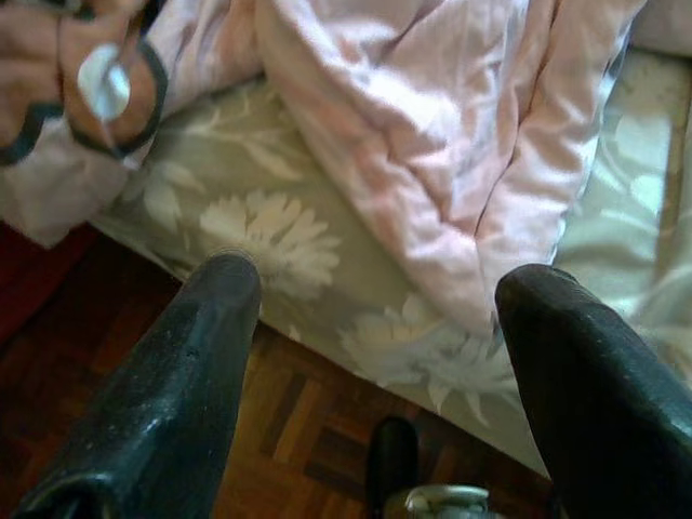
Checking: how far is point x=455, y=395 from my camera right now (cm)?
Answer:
36.6 centimetres
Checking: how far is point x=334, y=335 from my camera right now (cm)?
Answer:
37.8 centimetres
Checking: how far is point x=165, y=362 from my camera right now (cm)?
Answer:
6.0 centimetres
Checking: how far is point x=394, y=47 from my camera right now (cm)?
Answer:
25.6 centimetres
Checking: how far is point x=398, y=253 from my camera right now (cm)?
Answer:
27.5 centimetres
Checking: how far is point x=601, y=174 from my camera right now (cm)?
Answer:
28.1 centimetres
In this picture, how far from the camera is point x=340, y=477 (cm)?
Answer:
66.7 centimetres
